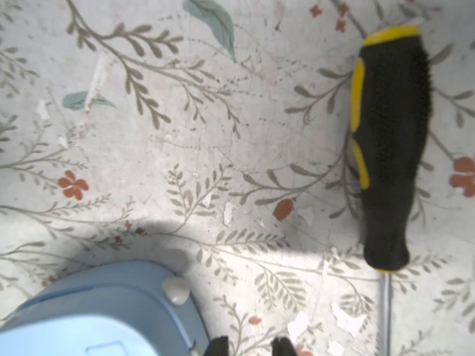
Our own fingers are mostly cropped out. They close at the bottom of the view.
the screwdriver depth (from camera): 8.5 cm
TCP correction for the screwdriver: right: 4.4 cm / up: 8.4 cm
